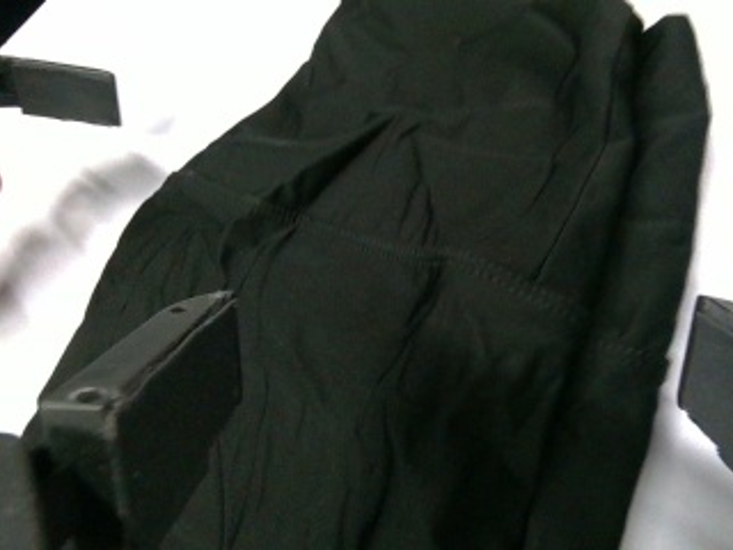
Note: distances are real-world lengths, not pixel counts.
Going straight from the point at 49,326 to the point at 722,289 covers 0.257 metres.
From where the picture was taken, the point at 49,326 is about 0.233 metres away.
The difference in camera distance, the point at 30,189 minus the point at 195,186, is 0.113 metres.
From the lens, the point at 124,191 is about 0.259 metres away.
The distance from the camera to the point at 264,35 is 0.273 metres.
